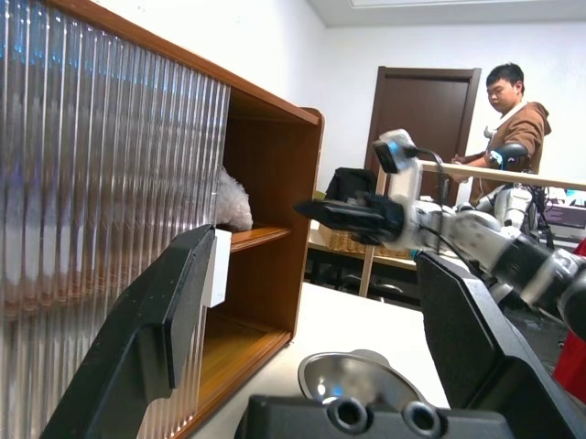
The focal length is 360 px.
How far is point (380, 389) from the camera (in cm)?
41.4
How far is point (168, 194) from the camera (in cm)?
26.7
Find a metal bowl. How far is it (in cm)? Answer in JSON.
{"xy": [330, 375], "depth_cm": 42.3}
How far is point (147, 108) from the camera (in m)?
0.236
